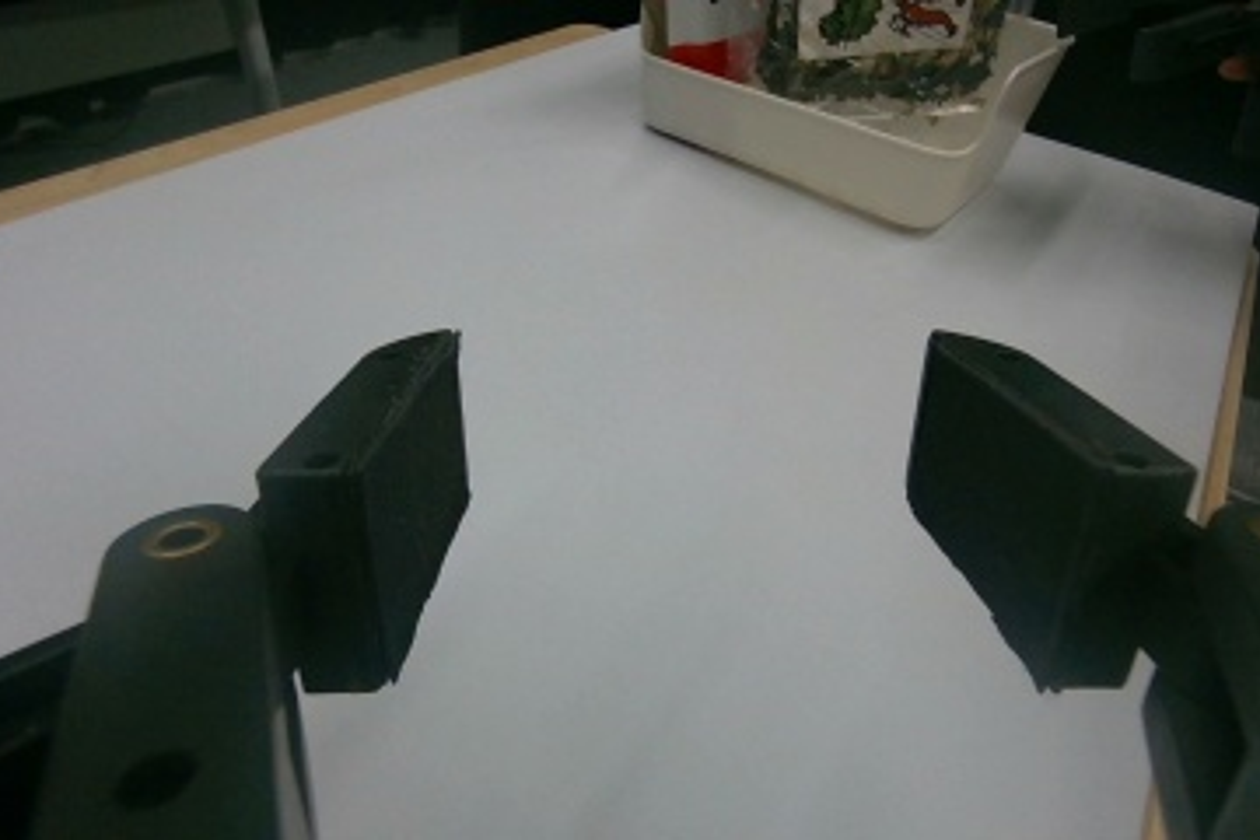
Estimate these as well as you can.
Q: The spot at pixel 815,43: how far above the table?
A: 3.1 inches
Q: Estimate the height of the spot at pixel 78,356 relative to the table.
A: 0.0 inches
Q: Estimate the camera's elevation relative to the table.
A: 8.0 inches
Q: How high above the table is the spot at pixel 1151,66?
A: 4.3 inches
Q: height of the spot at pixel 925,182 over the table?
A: 1.3 inches
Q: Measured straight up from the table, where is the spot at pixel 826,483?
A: 0.0 inches
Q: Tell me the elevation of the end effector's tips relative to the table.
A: 5.3 inches
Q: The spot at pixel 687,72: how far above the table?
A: 2.0 inches
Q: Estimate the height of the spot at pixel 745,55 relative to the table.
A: 2.5 inches
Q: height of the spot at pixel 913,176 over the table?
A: 1.4 inches
